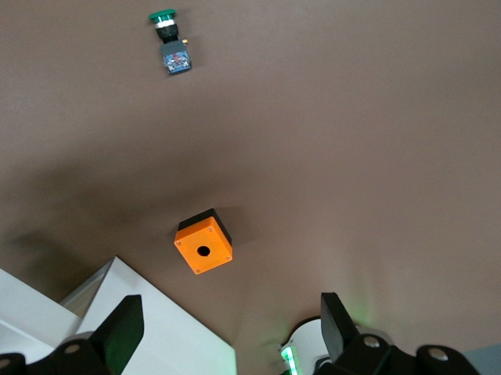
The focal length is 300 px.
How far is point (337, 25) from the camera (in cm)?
44.2
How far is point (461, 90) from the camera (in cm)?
49.4
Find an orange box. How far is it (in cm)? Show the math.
Position in the image: (202, 241)
Edge pixels: (192, 218), (214, 267)
Span in the image = √((214 − 192)² + (267 − 218)²) = 54 px
True span ≈ 9.6 cm
Depth = focal length × true span ÷ span in the image = 300 × 9.6 ÷ 54 = 53.3 cm
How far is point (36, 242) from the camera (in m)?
0.552
